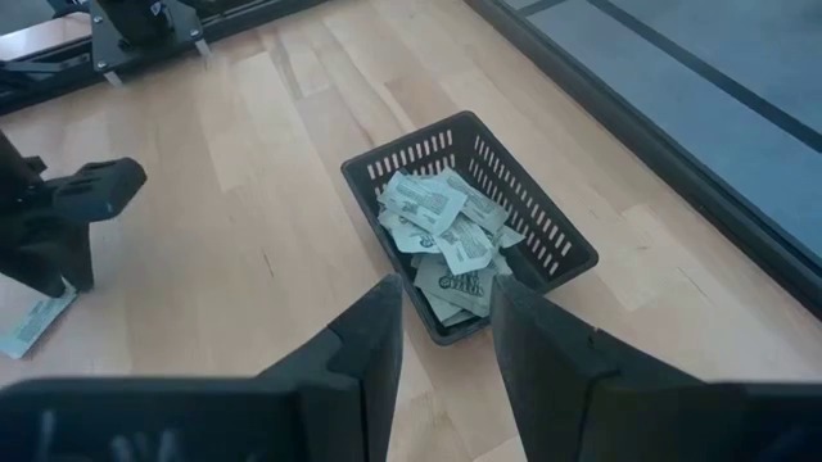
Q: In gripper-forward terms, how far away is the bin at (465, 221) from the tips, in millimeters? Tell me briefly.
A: Around 182 mm to go.
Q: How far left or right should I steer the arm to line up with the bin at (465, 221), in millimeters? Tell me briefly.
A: Close to 28 mm right.
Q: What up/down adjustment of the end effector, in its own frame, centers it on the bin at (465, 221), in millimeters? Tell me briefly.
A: You'd move 41 mm down.
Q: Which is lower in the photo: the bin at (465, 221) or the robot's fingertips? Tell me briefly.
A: In the photo, the robot's fingertips appear lower than the bin at (465, 221).
